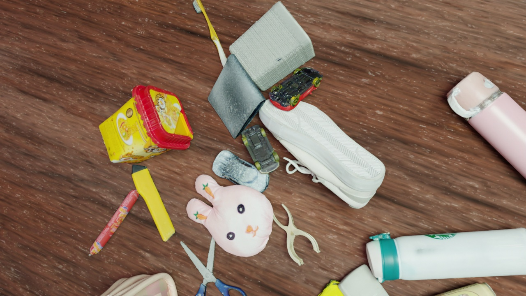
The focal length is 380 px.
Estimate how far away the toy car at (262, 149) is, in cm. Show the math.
Edge pixels: (250, 127), (272, 171)
Actual span ≈ 8.5 cm
Span in the image = √((272 - 250)² + (171 - 127)²) = 49 px
Distance from the camera = focal length · actual span / span in the image = 380 · 8.5 / 49 = 65.9 cm
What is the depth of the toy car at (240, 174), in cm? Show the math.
Edge pixels: (215, 158), (266, 188)
Actual span ≈ 10.4 cm
Span in the image = √((266 - 215)² + (188 - 158)²) = 59 px
Distance from the camera = focal length · actual span / span in the image = 380 · 10.4 / 59 = 67.0 cm
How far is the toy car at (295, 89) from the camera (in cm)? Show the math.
Edge pixels: (275, 106), (316, 70)
Actual span ≈ 9.4 cm
Span in the image = √((316 - 275)² + (106 - 70)²) = 55 px
Distance from the camera = focal length · actual span / span in the image = 380 · 9.4 / 55 = 64.9 cm
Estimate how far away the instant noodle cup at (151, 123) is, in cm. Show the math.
Edge pixels: (99, 128), (191, 129)
Actual span ≈ 16.3 cm
Span in the image = √((191 - 99)² + (129 - 128)²) = 92 px
Distance from the camera = focal length · actual span / span in the image = 380 · 16.3 / 92 = 67.3 cm
